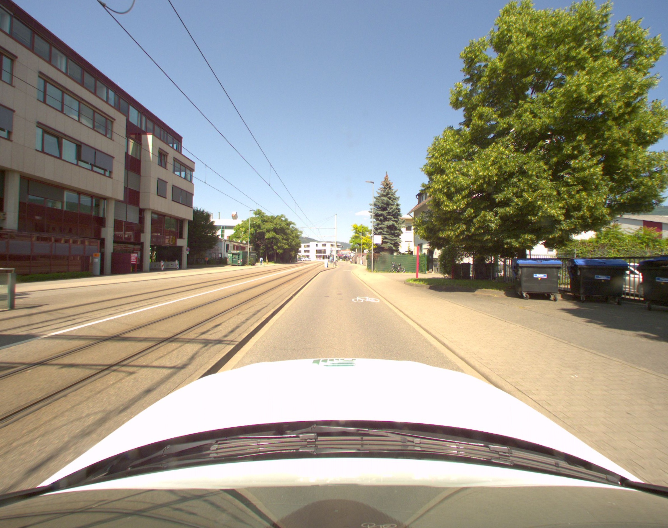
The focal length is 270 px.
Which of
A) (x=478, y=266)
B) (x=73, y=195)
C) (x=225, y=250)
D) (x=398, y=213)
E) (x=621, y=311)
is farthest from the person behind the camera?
(x=225, y=250)

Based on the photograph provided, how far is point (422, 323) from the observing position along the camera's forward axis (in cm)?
612

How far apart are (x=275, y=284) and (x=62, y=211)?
20696 millimetres

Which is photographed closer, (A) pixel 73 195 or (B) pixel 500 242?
(B) pixel 500 242

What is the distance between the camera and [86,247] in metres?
21.6

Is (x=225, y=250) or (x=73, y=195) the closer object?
(x=73, y=195)

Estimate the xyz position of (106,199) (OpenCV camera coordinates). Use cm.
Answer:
(-2136, -596, 2477)

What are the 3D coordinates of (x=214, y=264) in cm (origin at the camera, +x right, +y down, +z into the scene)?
(-1982, 15, 4443)

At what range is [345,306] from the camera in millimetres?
8540

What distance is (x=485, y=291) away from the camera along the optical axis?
11214 mm

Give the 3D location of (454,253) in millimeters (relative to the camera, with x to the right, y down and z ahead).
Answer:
(7361, -618, 16444)

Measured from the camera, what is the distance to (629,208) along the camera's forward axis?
8632 millimetres

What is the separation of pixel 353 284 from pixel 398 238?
20722mm

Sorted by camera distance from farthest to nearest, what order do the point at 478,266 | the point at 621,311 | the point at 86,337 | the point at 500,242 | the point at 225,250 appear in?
the point at 225,250
the point at 478,266
the point at 500,242
the point at 621,311
the point at 86,337

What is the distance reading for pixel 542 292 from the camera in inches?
370

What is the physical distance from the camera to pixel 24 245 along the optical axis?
17157mm

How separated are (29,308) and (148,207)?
2671cm

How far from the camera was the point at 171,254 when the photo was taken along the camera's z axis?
47306mm

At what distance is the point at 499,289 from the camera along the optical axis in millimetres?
11143

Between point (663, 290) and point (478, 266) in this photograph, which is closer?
point (663, 290)

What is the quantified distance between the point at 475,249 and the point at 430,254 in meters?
15.1

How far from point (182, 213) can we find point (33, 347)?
119 ft

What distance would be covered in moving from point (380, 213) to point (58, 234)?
103ft
